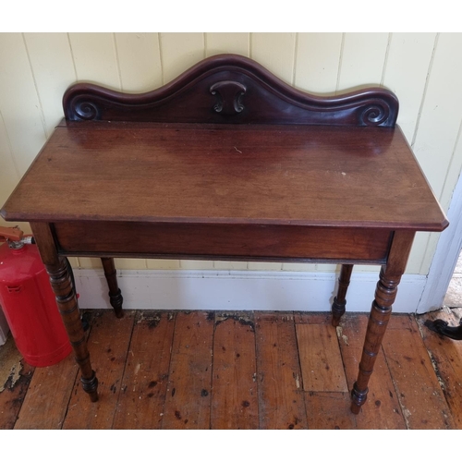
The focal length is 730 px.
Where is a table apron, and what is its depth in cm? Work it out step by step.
Location: (223, 240)
Opposite edges: (54, 235), (389, 246)
Apparent size = √((389 − 54)² + (246 − 235)²) = 335 px
Real size ≈ 81.7 cm
Depth = focal length × real size ÷ apparent size = 730 × 81.7 ÷ 335 = 178.0 cm
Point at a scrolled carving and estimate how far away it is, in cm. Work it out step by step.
Location: (228, 97)
Opposite edges: (224, 80), (233, 114)
Apparent size = √((233 − 224)² + (114 − 80)²) = 35 px
Real size ≈ 9.4 cm
Depth = focal length × real size ÷ apparent size = 730 × 9.4 ÷ 35 = 196.1 cm
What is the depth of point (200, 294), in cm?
244.8
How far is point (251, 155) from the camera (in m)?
1.894
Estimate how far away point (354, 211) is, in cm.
171.1
